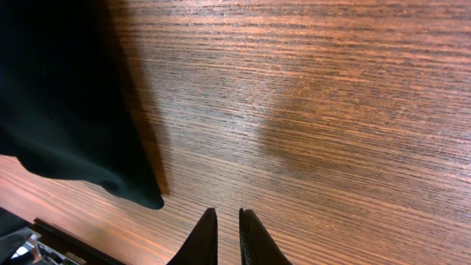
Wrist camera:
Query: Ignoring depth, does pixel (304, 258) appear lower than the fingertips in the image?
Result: yes
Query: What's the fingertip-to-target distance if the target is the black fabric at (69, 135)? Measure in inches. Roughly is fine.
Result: 4
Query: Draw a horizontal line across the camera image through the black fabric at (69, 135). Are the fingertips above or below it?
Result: below
